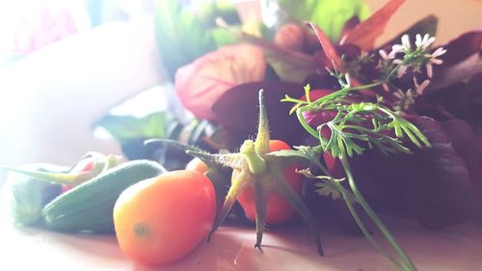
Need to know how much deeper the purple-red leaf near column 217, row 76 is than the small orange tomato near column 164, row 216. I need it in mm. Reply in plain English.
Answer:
The purple-red leaf near column 217, row 76 is farther by 65mm.
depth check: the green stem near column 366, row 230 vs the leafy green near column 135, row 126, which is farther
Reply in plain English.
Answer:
The more distant is the leafy green.
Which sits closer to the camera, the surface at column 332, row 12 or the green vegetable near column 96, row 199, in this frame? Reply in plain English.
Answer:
That would be the green vegetable near column 96, row 199.
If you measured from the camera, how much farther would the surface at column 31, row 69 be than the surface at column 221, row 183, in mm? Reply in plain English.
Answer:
71mm behind.
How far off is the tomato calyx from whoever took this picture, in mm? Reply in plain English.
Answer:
210mm or so.
